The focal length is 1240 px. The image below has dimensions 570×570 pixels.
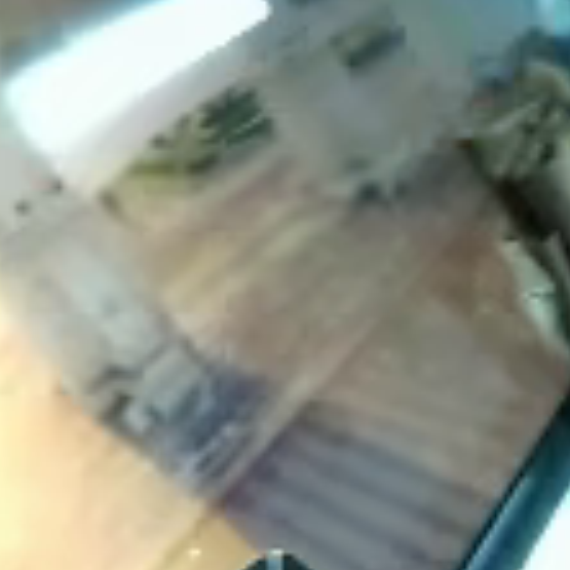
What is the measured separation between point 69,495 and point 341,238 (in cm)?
28.2

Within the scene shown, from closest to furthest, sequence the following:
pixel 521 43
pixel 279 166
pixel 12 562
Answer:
pixel 12 562, pixel 279 166, pixel 521 43

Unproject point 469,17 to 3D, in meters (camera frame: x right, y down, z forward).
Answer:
(0.144, -0.207, 0.991)

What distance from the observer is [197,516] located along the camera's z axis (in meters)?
0.601

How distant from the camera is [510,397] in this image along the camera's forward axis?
2.764 ft

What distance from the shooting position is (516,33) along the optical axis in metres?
1.039

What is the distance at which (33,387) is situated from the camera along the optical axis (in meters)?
0.558

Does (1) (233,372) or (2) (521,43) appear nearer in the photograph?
(1) (233,372)

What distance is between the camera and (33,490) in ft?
1.762

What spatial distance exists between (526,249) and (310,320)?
0.254 m

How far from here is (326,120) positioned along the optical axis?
0.800 metres

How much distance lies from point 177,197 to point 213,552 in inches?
7.66

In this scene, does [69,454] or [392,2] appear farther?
[392,2]

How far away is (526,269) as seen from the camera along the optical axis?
0.907 metres

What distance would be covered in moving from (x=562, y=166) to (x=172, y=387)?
40.6 cm

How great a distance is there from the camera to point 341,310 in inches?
29.19

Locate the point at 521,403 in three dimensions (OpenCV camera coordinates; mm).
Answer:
(163, 81, 850)

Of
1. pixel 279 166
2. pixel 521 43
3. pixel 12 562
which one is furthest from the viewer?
pixel 521 43

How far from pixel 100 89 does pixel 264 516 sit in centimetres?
24.0

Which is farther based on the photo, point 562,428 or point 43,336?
point 562,428

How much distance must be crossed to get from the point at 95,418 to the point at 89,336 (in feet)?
0.137

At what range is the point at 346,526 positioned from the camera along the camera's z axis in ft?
2.222

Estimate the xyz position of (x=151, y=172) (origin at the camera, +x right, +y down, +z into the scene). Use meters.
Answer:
(-0.071, -0.060, 0.666)
